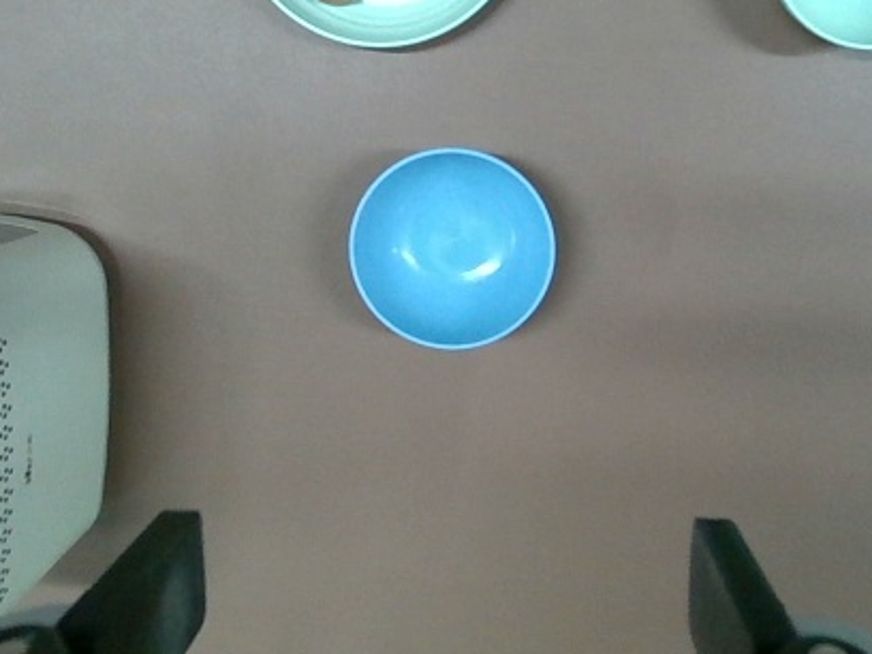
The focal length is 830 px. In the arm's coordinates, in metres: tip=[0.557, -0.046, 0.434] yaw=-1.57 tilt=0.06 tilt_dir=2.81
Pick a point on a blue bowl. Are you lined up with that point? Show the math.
Blue bowl: at (454, 236)
Spot straight below the gripper: (498, 250)
Offset right in the picture ≈ -0.031 m
Offset up in the picture ≈ 0.011 m
Picture right, in the arm's axes = (cos(yaw), sin(yaw)) = (cos(-1.57), sin(-1.57)) = (0.001, -1.000)
Picture up, in the arm's axes = (-sin(yaw), cos(yaw)) = (1.000, 0.001)
Move = offset right * picture right + offset up * picture up = -0.031 * (0.001, -1.000) + 0.011 * (1.000, 0.001) = (0.011, 0.031) m
Target = tip + move = (0.557, -0.046) + (0.011, 0.031) = (0.568, -0.015) m
Length of the move = sqrt(0.011^2 + 0.031^2) = 0.033 m
Lined up (within 0.02 m)? 0.033 >= 0.02, so no
